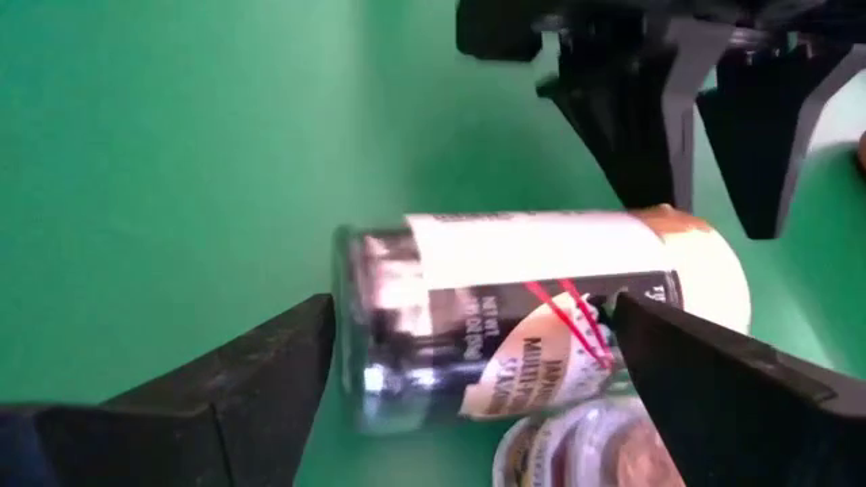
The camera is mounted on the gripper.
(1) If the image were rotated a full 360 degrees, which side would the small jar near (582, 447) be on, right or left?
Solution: right
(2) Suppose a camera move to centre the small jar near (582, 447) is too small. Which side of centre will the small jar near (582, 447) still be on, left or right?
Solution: right
